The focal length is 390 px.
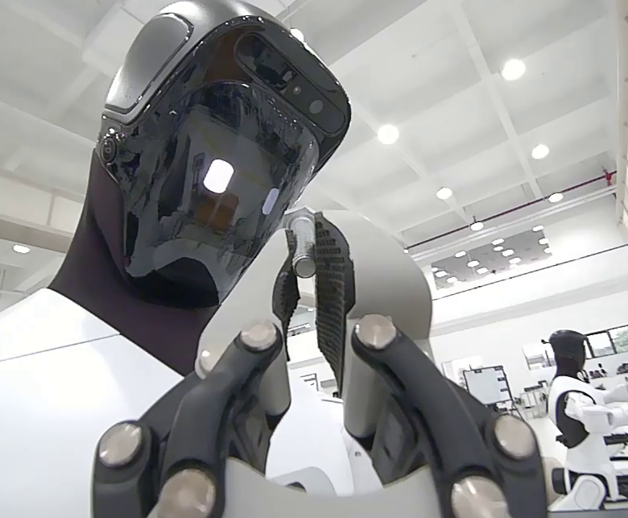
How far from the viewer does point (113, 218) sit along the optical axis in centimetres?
28.5

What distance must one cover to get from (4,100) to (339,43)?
318.2cm

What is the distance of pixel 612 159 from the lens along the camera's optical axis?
594.4cm

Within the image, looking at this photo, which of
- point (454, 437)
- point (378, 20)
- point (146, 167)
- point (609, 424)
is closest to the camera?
point (454, 437)

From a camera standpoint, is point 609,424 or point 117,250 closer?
point 117,250

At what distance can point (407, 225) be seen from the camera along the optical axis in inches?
276.76

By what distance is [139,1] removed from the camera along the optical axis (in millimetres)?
3041

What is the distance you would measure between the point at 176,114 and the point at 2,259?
224.88 inches

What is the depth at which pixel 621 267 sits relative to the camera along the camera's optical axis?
6.126 m

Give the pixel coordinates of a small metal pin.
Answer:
(303, 247)

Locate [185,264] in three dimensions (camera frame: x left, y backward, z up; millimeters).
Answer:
(101, -301, -5)

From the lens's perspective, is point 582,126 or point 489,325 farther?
point 489,325

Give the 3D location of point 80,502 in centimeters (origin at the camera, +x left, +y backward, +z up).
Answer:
(10.0, -16.9, -10.3)

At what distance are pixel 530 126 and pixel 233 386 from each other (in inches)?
242.82

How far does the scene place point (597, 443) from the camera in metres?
2.005

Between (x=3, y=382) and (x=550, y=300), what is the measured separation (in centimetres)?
761.6

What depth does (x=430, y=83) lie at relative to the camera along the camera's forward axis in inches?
169.97

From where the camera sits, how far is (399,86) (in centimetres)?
429.2
